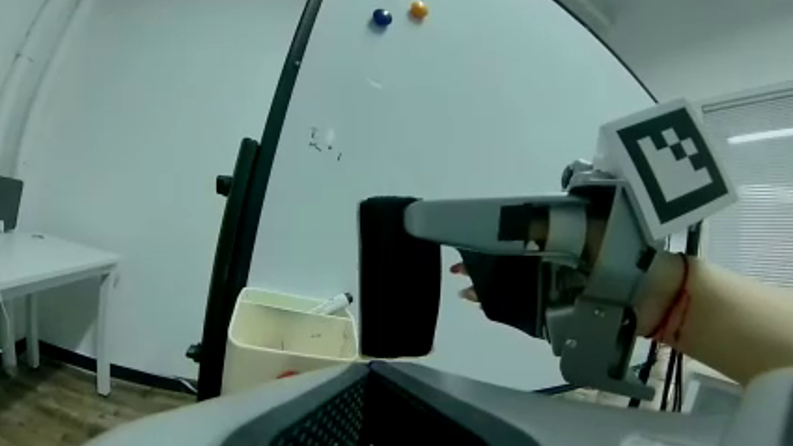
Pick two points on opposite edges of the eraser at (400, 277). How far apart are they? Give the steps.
Actual span ≈ 5.4 cm
Endpoints: (359, 277), (439, 277)
Span in the image = 439 − 359 = 80 px
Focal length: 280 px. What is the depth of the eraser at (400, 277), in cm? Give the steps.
Depth = focal length × actual span / span in the image = 280 × 5.4 / 80 = 18.9 cm
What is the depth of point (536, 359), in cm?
44.8
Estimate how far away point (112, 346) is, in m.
1.183
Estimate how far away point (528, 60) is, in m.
0.435
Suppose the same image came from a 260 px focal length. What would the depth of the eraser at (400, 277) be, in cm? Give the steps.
Depth = focal length × actual span / span in the image = 260 × 5.4 / 80 = 17.6 cm
